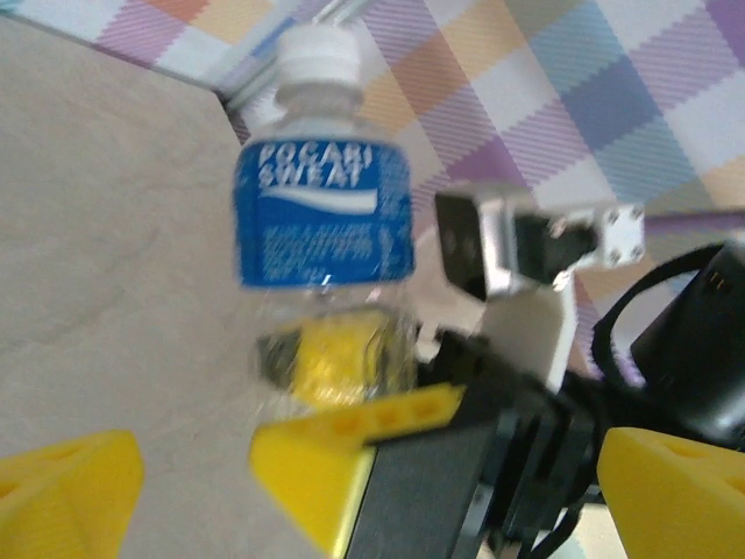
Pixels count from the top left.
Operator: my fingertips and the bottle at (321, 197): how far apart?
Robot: 0.079 m
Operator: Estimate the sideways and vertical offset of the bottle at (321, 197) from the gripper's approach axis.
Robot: 0.014 m to the left / 0.033 m up
